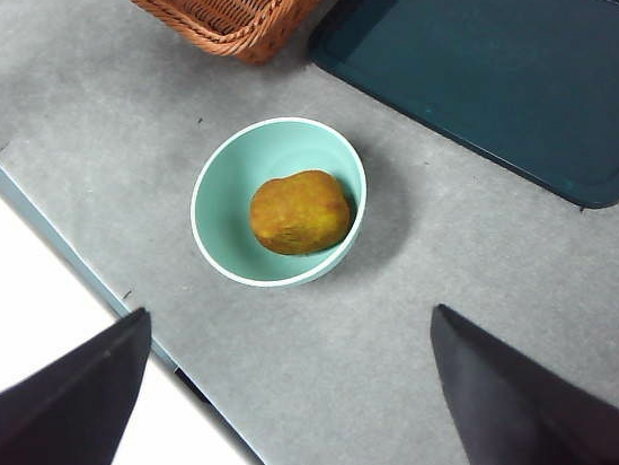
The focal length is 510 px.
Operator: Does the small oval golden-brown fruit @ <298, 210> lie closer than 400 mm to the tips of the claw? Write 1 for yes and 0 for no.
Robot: 1
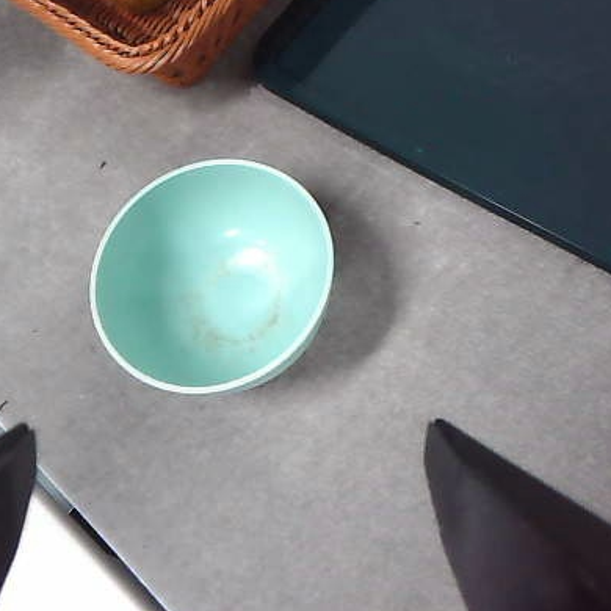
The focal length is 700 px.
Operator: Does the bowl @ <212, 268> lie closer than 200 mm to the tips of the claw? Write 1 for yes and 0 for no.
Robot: 0
